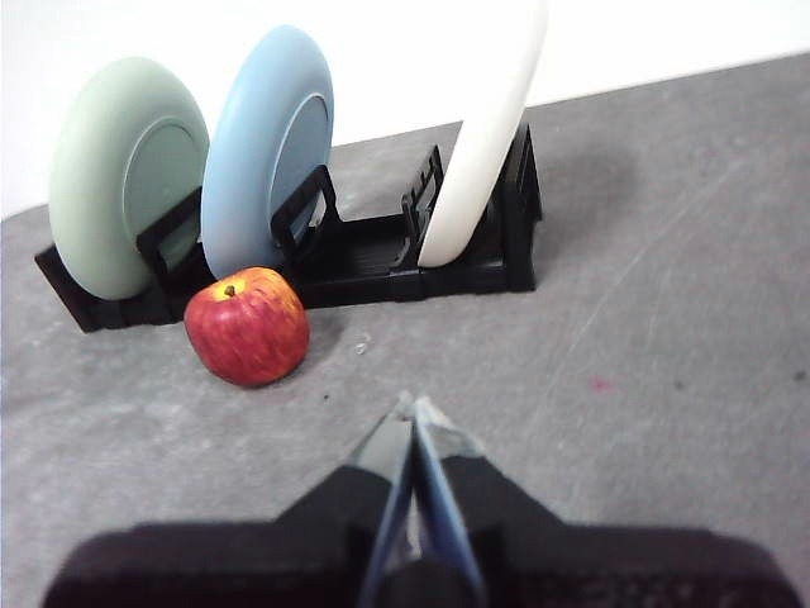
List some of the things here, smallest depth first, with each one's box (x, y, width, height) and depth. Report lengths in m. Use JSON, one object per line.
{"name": "white plate", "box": [419, 0, 129, 267], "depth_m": 0.304}
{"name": "red apple", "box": [185, 267, 124, 119], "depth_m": 0.340}
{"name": "blue plate", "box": [201, 25, 133, 254], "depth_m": 0.365}
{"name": "white plate", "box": [49, 58, 160, 241], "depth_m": 0.414}
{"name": "black dish rack", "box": [35, 123, 507, 209], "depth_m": 0.493}

